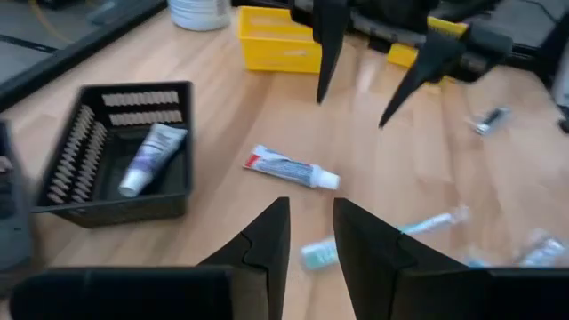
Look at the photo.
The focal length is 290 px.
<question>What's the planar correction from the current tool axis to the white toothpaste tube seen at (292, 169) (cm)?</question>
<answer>left: 0.5, down: 5.2</answer>
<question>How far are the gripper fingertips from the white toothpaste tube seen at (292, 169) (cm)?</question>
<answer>18.7</answer>
